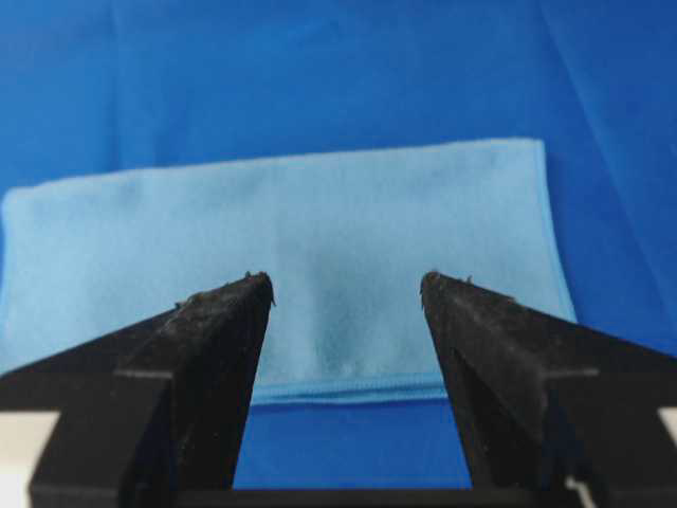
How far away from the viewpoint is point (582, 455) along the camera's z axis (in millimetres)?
81

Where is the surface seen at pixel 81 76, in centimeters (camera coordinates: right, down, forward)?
(-14.7, -10.9, 40.1)

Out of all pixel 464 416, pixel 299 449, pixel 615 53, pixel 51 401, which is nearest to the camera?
pixel 51 401

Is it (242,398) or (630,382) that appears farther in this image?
(242,398)

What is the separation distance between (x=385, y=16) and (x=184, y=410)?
0.38 meters

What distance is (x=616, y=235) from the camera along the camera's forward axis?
0.36m

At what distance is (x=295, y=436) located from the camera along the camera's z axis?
0.31 metres

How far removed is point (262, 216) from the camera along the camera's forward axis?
0.36 m

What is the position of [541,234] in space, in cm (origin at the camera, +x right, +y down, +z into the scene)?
(10.8, -1.5, 36.0)

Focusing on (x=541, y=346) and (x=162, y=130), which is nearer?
(x=541, y=346)

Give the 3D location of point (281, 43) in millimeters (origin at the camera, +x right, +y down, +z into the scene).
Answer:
(-32, -133, 416)

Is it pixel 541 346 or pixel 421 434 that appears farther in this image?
pixel 421 434

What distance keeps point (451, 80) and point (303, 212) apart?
0.424 ft

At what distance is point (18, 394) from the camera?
3.19 inches

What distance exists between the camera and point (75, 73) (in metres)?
0.40

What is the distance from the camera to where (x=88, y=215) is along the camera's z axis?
0.36 metres

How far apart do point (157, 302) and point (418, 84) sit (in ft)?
0.66

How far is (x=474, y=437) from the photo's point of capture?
12.5 cm

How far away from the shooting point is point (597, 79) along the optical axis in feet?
1.35

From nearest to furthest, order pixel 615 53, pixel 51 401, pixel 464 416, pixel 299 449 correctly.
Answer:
1. pixel 51 401
2. pixel 464 416
3. pixel 299 449
4. pixel 615 53

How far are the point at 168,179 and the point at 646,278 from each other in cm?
25.3

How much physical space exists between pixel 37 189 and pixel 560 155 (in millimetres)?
286

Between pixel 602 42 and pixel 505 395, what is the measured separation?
1.246 feet
